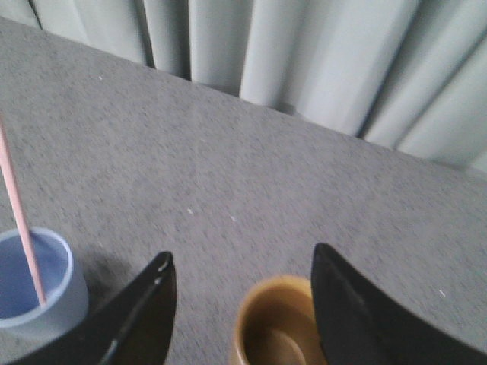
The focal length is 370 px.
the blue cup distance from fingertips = 9 in
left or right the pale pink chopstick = left
